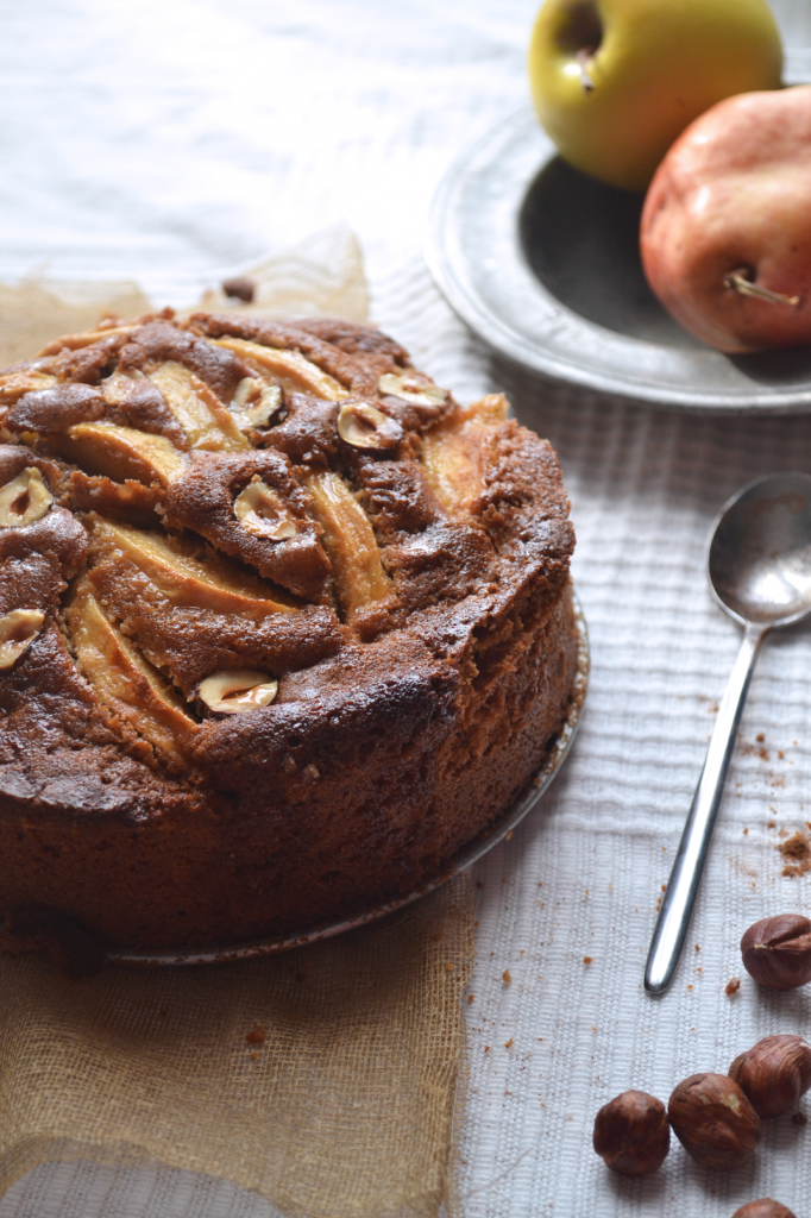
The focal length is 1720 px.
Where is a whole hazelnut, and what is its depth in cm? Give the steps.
Position in the image: (714, 1121)
Endpoints: (685, 1079), (743, 1165)
Size in pixels = sqrt((743 - 685)^2 + (1165 - 1079)^2) = 104 px
Real size ≈ 2.1 cm
Depth = focal length * real size / size in pixels = 1720 * 2.1 / 104 = 34.7 cm
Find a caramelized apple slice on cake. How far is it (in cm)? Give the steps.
Position in the image: (129, 677)
Endpoints: (71, 600), (184, 758)
Size in pixels = sqrt((184 - 71)^2 + (758 - 600)^2) = 194 px
Real size ≈ 4.2 cm
Depth = focal length * real size / size in pixels = 1720 * 4.2 / 194 = 37.2 cm
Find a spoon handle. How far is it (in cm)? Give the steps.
Position in the image: (701, 824)
Endpoints: (653, 993), (755, 627)
Size in pixels = sqrt((755 - 653)^2 + (993 - 627)^2) = 380 px
Real size ≈ 8.9 cm
Depth = focal length * real size / size in pixels = 1720 * 8.9 / 380 = 40.3 cm
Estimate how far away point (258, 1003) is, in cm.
38.2
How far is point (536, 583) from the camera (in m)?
0.39
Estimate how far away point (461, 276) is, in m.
0.52
